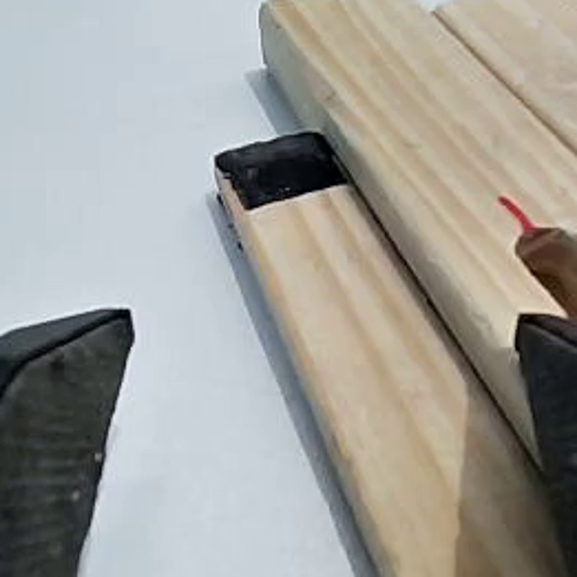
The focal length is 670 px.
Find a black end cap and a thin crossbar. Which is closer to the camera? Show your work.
Black end cap: at (279, 166), depth ≈ 14.7 cm
Thin crossbar: at (396, 491), depth ≈ 9.6 cm
Compare the depths: 9.6 < 14.7
Answer: thin crossbar
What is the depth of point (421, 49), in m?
0.16
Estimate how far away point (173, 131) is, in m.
0.16
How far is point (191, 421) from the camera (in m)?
0.11
